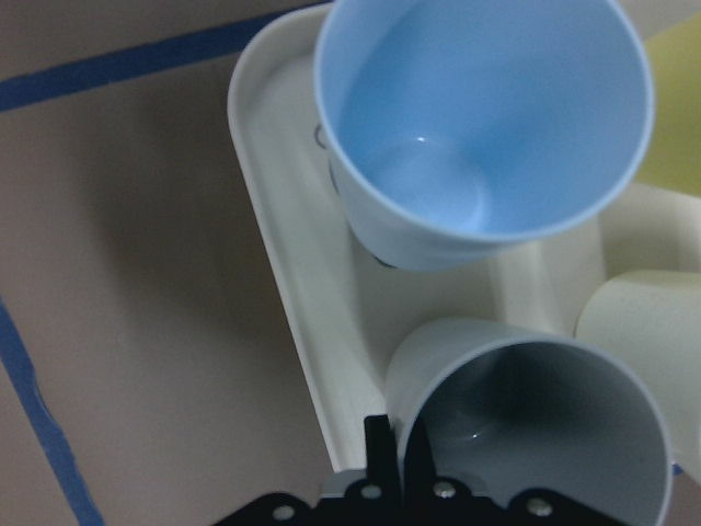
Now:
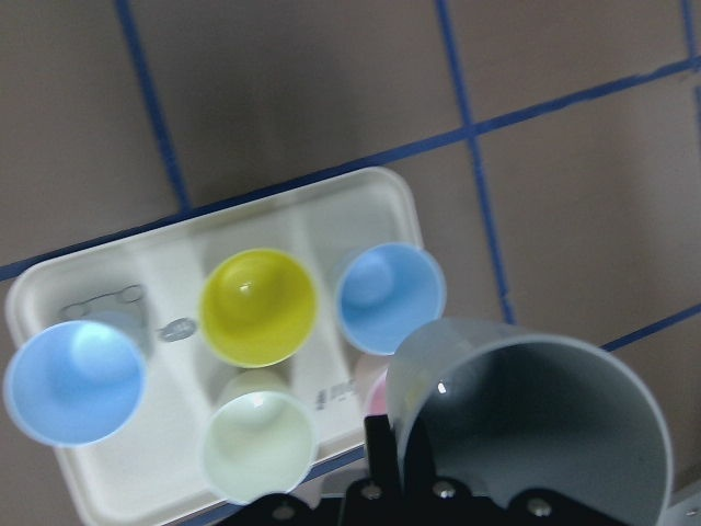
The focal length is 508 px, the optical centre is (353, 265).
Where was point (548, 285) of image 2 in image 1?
out of view
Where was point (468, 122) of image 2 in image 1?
out of view
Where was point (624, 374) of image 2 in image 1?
moved
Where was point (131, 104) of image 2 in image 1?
out of view
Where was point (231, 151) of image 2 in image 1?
out of view
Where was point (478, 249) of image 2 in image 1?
out of view
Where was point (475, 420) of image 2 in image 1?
moved
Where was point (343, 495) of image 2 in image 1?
on the gripper
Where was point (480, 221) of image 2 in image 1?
out of view
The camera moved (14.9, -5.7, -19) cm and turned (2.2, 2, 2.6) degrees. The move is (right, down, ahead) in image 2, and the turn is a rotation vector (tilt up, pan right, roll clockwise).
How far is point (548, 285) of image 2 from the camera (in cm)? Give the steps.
Match in image 1: out of view, so can't triangulate
Depth by eye ≈ 45.3 cm
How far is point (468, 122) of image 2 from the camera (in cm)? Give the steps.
Match in image 1: out of view, so can't triangulate
Depth by eye ≈ 41.7 cm
